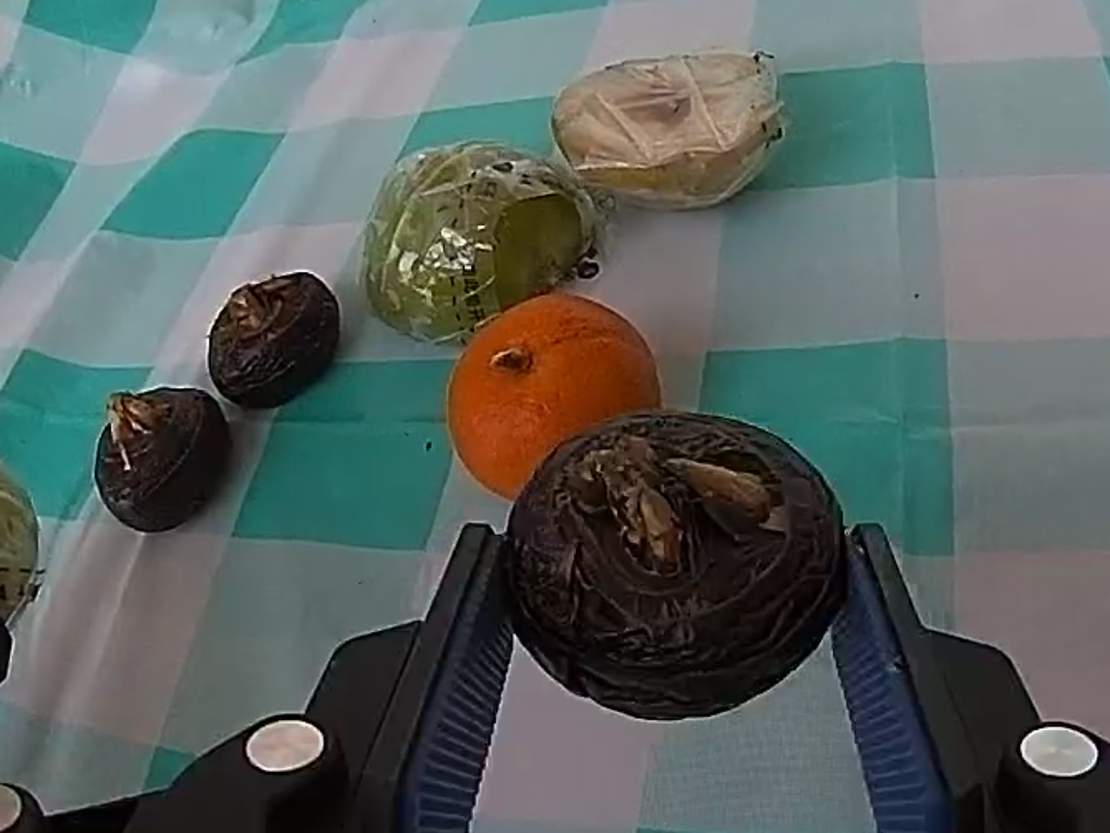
Suppose a laser rangefinder on the camera measures both. Which reflection returns sooner, the small orange at x=548, y=367 or the dark brown wrinkled fruit at x=677, y=548? Format: JSON
Answer: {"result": "the dark brown wrinkled fruit"}
After rotating the image 180 degrees, would the small orange at x=548, y=367 be shown lower than the dark brown wrinkled fruit at x=677, y=548? Format: JSON
Answer: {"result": "yes"}
